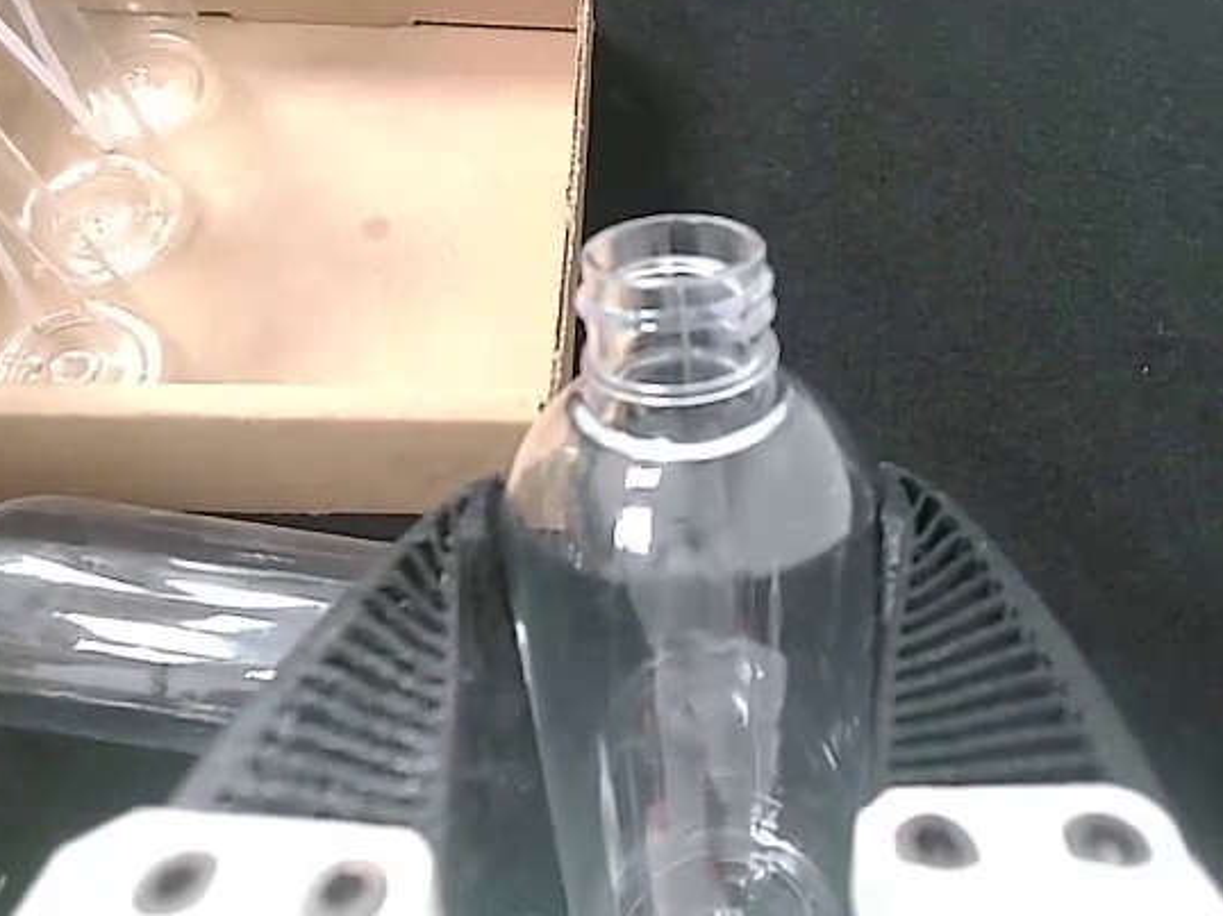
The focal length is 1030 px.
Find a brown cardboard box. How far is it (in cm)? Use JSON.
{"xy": [362, 314], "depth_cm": 24.8}
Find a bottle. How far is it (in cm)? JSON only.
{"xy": [692, 542], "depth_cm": 10.7}
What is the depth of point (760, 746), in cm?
11.4
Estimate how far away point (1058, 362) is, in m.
0.25
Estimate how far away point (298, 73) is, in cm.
28.2
